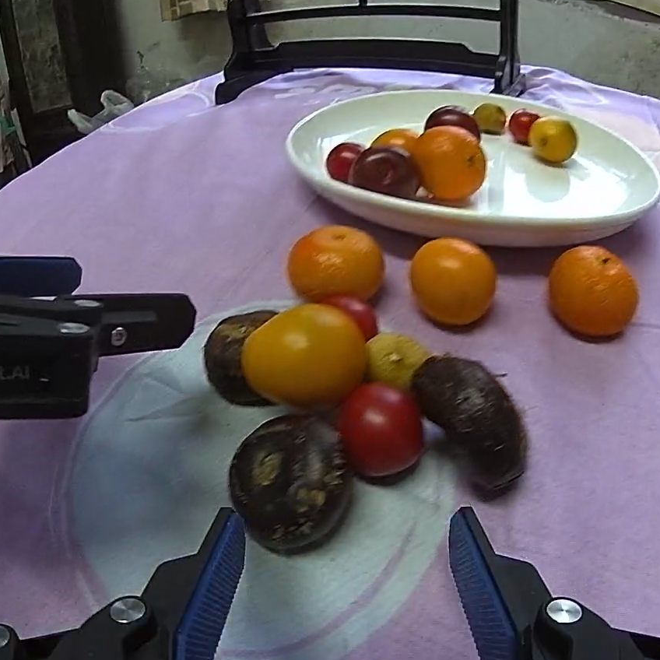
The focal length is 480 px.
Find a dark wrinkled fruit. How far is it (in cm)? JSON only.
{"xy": [291, 479], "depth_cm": 13.6}
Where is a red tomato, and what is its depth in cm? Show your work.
Location: (377, 419)
Edges: (367, 383), (395, 473)
Apparent span = √((395 - 367)² + (473 - 383)²) = 94 px
Physical span ≈ 3.0 cm
Distance from the camera = focal length × physical span / apparent span = 480 × 3.0 / 94 = 15.3 cm
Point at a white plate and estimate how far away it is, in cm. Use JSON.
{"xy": [529, 202], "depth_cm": 26.8}
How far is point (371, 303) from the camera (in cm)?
22.2
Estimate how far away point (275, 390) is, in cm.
15.7
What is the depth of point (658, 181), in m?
0.237
